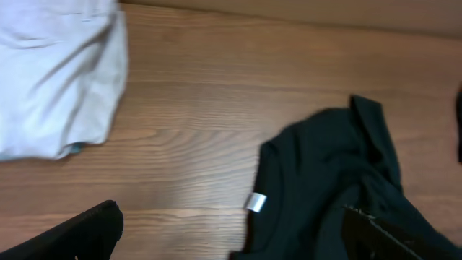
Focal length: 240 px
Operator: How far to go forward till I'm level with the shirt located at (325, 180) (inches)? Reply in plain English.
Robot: Measured along the approach axis, the fingertips are short of the shirt located at (325, 180) by 9.8 in.
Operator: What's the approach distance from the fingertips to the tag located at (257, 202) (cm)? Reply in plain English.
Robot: The along-axis distance from the fingertips to the tag located at (257, 202) works out to 19.7 cm.
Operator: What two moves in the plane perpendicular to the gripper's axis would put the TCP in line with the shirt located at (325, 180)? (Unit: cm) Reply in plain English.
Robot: The in-plane displacement from the gripper axis to the shirt located at (325, 180) amounts to 16.0 cm right and 17.8 cm down.
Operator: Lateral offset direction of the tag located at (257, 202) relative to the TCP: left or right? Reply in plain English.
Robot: Measured against the claw, the tag located at (257, 202) lies right.
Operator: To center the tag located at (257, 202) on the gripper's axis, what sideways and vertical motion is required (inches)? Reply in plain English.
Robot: To line the gripper up with the tag located at (257, 202) in its own frame, it should move 1.5 in right and 7.0 in down.
